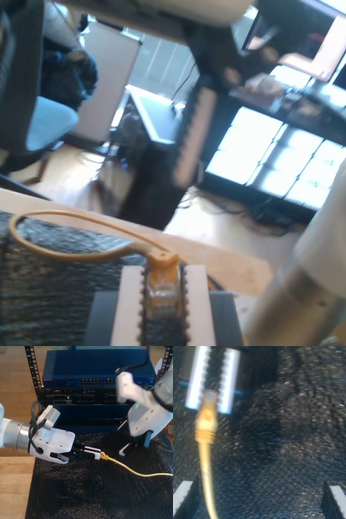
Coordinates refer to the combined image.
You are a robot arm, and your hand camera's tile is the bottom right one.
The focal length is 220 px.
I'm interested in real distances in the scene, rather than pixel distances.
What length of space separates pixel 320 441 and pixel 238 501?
0.560 feet

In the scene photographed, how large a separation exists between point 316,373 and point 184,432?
25.6 centimetres

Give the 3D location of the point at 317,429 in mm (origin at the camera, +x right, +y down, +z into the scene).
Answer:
(100, -5, 376)

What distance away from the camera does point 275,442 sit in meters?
0.377

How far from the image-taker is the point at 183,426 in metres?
0.391

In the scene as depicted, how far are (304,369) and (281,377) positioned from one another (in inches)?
1.72

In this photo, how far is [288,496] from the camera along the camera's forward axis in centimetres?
36.3

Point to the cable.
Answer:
(206, 483)

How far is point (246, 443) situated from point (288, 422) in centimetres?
8.3

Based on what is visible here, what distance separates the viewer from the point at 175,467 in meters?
0.383

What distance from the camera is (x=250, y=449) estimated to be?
1.242ft

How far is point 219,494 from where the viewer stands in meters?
0.371

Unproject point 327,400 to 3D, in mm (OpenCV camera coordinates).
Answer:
(118, -56, 381)

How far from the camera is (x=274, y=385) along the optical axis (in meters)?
0.391

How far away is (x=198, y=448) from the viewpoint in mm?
390
